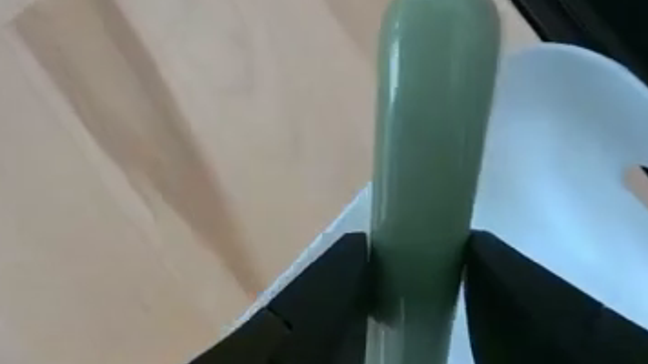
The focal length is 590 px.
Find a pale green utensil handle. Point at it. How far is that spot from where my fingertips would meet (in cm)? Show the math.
Where the fingertips would meet: pixel (424, 261), depth ~ 11.0 cm
Pale green utensil handle: pixel (425, 99), depth ~ 8.3 cm
Forward = object depth - fingertip depth = 8.3 - 11.0 = -2.7 cm
Right of the fingertips ~ -0.2 cm
Down from the fingertips ~ -2.7 cm
Total distance = sqrt(forward**2 + right**2 + down**2) = sqrt((-2.7)**2 + (-0.2)**2 + (-2.7)**2) = 3.8 cm
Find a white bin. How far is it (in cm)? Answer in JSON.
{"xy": [605, 190], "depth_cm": 18.3}
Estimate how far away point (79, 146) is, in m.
0.170
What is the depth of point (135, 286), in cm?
16.8
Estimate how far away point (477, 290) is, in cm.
9.2
